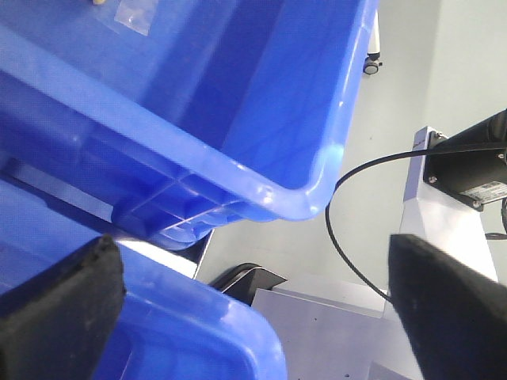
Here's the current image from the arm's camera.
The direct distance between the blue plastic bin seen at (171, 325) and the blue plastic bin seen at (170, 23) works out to 297 mm.
